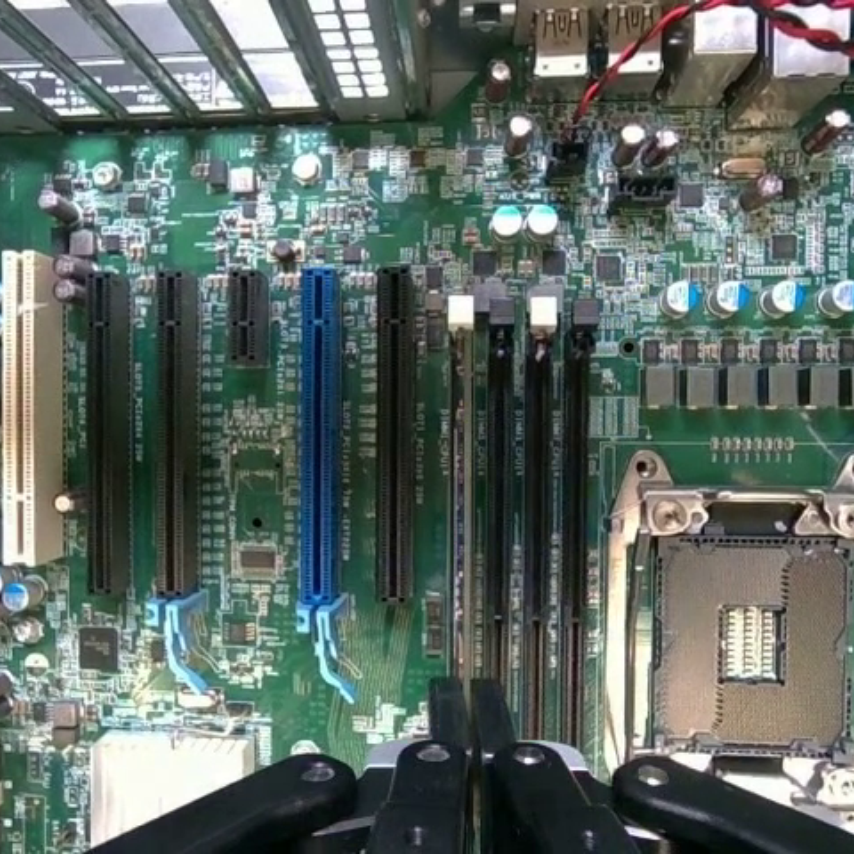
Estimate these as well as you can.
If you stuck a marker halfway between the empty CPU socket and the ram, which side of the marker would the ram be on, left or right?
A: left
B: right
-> A
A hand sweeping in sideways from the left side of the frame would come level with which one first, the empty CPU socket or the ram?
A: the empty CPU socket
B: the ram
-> B
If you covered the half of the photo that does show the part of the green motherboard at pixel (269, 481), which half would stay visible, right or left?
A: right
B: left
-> A
